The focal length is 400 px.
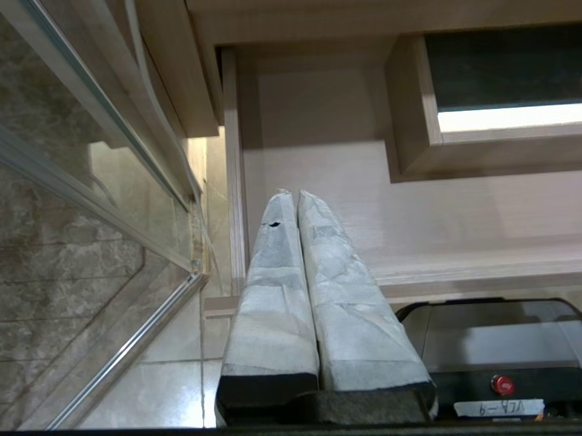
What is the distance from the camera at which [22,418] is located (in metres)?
0.686

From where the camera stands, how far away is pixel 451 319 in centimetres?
60.1

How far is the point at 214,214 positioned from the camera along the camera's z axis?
2.747ft

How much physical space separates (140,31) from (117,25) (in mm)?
68

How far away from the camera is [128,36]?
0.386 m

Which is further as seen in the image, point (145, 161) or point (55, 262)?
point (55, 262)

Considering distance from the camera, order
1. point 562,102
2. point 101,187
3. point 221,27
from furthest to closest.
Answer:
point 562,102, point 221,27, point 101,187

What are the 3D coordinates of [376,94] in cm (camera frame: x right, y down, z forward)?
(14.0, -20.5, 66.3)

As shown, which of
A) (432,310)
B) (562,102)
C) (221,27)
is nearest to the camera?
(221,27)

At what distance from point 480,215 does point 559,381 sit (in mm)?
262

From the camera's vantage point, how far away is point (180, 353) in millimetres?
758

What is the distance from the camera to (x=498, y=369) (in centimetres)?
59.0

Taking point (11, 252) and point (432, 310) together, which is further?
point (11, 252)

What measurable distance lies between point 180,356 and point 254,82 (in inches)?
21.28

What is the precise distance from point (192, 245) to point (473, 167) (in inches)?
20.84

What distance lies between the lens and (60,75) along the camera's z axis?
1.050 feet

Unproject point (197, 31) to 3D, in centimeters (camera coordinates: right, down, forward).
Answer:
(-11.3, -22.2, 45.6)

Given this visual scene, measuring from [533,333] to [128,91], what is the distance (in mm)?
660

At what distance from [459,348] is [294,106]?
45.3cm

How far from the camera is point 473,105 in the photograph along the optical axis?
72.3 centimetres

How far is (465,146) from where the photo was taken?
21.47 inches

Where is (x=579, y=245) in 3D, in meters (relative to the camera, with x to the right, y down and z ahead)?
(0.451, 0.044, 0.646)

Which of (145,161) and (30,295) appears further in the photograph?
(30,295)
